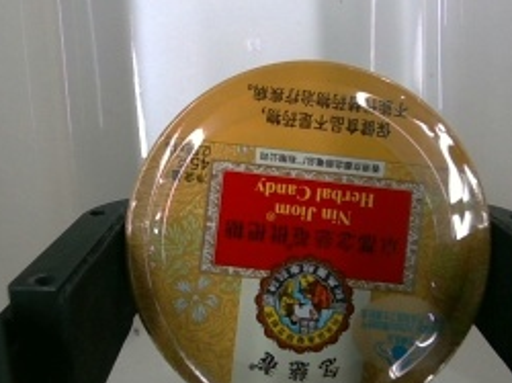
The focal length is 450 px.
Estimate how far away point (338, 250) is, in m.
0.080
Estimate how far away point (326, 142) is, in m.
0.080
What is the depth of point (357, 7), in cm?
18.2
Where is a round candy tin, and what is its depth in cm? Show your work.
Location: (308, 220)
Edge pixels: (130, 243), (488, 243)
Apparent size = 488 − 130 = 358 px
Real size ≈ 6.6 cm
Distance from the camera = focal length × real size ÷ apparent size = 450 × 6.6 ÷ 358 = 8.3 cm
